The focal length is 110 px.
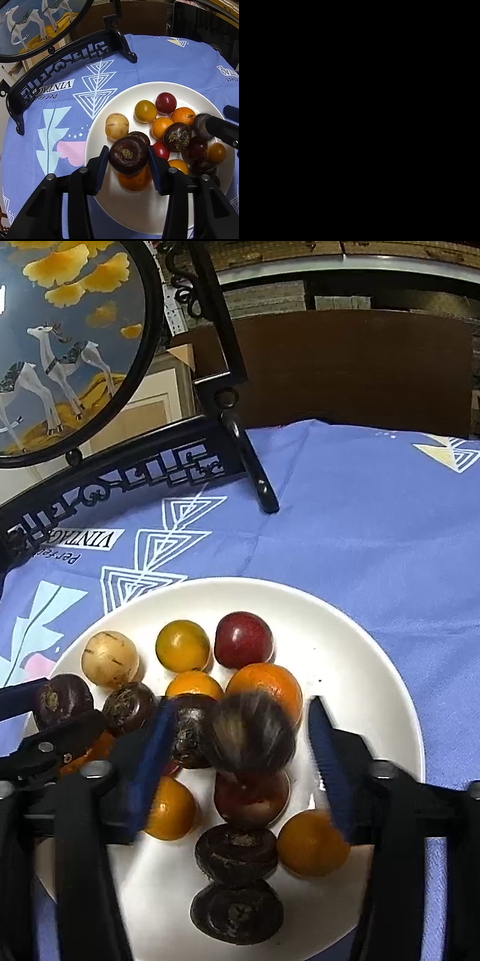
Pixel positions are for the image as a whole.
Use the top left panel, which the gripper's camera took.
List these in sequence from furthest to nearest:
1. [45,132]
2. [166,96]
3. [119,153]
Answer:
[45,132] > [166,96] > [119,153]

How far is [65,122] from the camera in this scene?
0.714ft

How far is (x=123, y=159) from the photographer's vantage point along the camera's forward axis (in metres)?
0.10

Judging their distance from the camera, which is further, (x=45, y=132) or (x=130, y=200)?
(x=45, y=132)

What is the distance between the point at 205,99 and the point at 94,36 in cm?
29.9

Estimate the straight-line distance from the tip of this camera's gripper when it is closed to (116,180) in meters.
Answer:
0.06

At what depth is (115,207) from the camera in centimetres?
11.9

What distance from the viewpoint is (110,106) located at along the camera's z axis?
181 millimetres

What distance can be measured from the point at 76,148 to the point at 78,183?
0.452 feet

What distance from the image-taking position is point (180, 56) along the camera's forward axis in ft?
0.92

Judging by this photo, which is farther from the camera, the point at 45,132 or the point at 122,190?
the point at 45,132

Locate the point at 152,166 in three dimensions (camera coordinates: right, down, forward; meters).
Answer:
(0.028, 0.041, 0.089)

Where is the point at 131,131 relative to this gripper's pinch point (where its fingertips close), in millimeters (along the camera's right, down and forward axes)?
(10, -17, 55)

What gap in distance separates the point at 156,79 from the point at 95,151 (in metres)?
0.20

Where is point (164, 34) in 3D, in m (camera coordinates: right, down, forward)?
(0.381, -0.754, 0.731)

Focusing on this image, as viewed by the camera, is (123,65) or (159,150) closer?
(159,150)

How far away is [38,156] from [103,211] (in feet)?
0.57

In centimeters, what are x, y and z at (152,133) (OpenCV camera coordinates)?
(4.9, 2.1, 16.3)

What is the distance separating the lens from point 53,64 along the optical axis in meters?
0.23

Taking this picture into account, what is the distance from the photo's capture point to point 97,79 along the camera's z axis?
266mm

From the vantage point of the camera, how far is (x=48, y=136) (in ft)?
0.68

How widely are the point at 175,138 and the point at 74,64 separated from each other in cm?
34.8

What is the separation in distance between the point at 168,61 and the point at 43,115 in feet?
1.20

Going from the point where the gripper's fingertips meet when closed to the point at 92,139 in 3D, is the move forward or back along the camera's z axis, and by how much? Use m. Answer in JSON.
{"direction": "forward", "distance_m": 0.030}

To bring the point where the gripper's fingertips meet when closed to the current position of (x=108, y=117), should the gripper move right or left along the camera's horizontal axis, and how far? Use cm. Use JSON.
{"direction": "left", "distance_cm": 2.5}

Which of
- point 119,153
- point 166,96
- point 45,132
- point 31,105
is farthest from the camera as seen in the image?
point 31,105

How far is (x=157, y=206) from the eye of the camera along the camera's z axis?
0.410 ft
